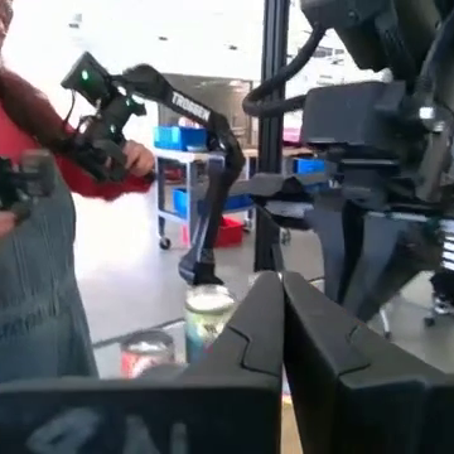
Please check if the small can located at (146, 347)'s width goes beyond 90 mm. Nope.
